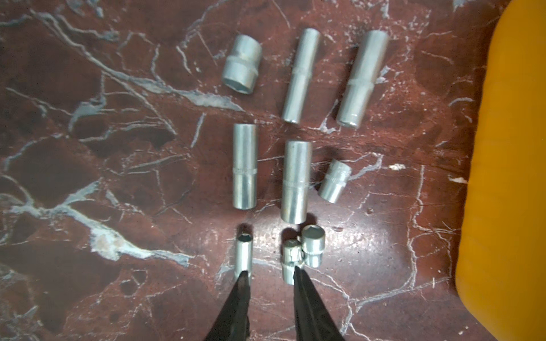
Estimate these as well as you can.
(1) Determine whether the small socket at (243,256) is positioned at a distance of less than 240mm from the camera.
Solution: Yes.
(2) Depth estimate for pixel (292,237), please. (Unit: mm) A rough figure will do. Number only.
Solution: 137
(3) Looking at this photo, is pixel (464,330) or pixel (288,175) farther from where the picture was taken?
Solution: pixel (464,330)
(4) So how much further back is pixel (73,278) than pixel (48,70), then (mm)? A rough figure will do. Number only.
Solution: 24
